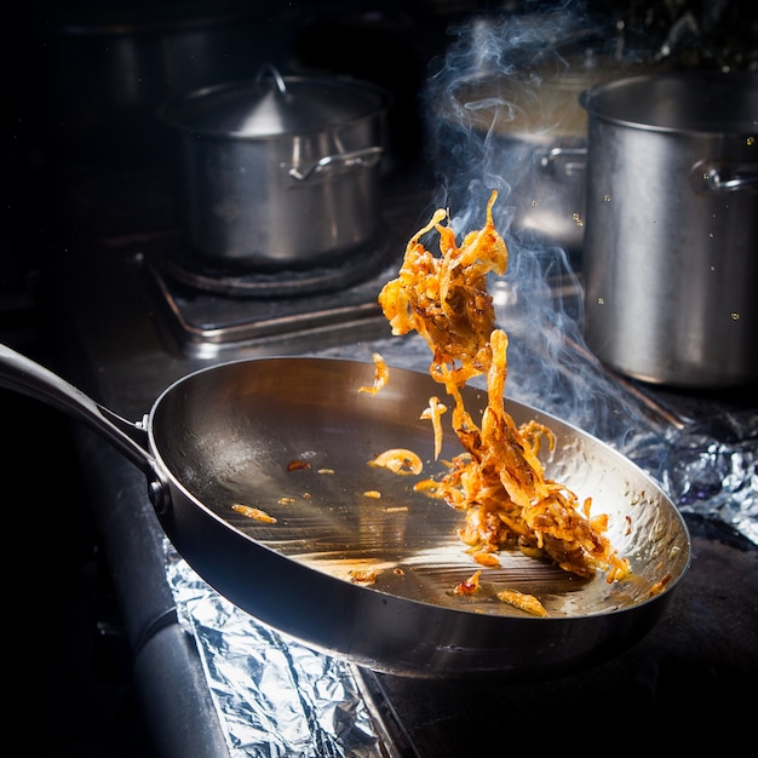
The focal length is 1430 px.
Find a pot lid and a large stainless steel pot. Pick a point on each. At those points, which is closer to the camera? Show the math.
Pot lid: pixel (273, 105), depth ~ 178.8 cm
Large stainless steel pot: pixel (675, 228), depth ~ 147.0 cm
Depths: 147.0 < 178.8
Closer: large stainless steel pot
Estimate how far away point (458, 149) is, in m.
1.785
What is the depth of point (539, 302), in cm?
174.3
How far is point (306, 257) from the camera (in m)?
1.803
